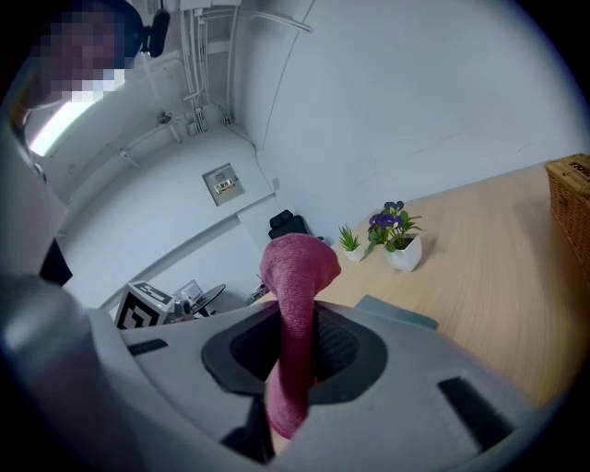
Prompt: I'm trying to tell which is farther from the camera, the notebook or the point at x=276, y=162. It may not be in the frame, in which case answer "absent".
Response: the point at x=276, y=162

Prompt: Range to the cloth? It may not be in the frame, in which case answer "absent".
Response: 0.09 metres

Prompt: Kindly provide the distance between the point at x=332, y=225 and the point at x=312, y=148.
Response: 0.84 metres

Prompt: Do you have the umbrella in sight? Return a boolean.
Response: false

